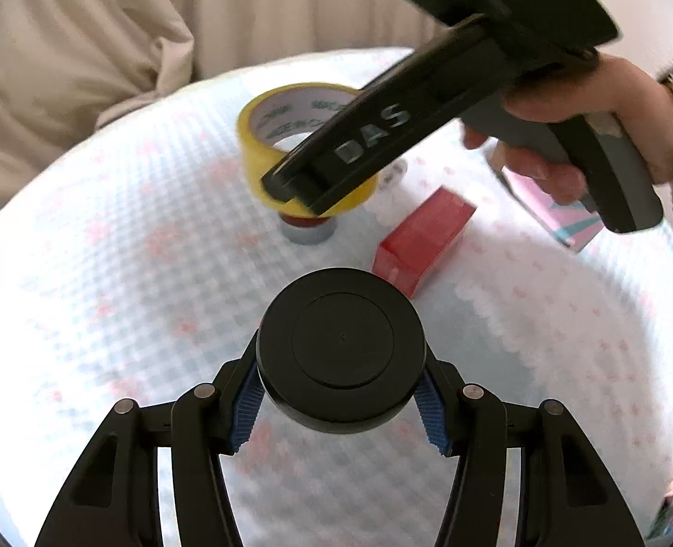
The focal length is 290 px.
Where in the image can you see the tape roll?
[264, 112]

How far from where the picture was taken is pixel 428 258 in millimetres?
209

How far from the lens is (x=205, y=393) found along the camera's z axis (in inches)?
2.84

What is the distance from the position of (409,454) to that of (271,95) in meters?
0.257

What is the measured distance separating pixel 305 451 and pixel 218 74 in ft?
2.405

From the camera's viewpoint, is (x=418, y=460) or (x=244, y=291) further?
(x=244, y=291)

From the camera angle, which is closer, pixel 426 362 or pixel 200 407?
pixel 200 407

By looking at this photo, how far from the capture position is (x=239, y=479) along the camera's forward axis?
0.148 m

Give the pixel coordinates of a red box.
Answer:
(421, 243)

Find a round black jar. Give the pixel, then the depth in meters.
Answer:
(342, 346), 0.081 meters

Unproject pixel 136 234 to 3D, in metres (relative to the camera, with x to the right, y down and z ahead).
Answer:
(-0.211, -0.040, 0.249)

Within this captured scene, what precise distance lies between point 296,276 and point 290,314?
15.3cm

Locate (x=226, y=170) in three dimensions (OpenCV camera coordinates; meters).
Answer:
(-0.127, -0.117, 0.301)

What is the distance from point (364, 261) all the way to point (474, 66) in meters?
0.196

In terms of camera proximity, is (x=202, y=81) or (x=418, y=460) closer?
(x=418, y=460)

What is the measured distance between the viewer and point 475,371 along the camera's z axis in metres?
0.196

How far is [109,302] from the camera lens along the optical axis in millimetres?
208

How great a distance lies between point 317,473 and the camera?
15.6cm

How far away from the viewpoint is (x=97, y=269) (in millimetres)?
223

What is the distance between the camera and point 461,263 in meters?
0.249
